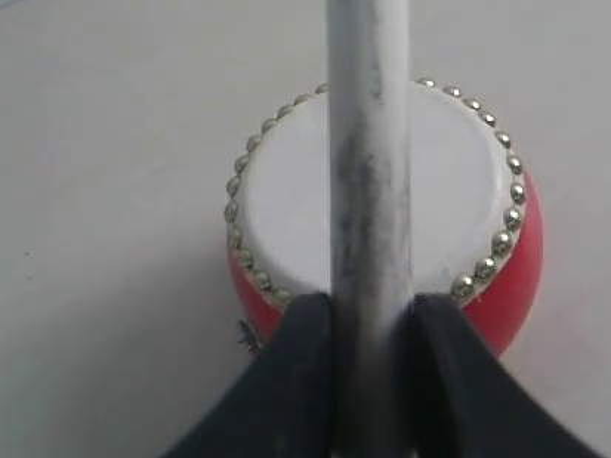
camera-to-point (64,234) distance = 45 centimetres
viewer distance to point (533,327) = 35 centimetres
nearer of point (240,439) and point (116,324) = point (240,439)
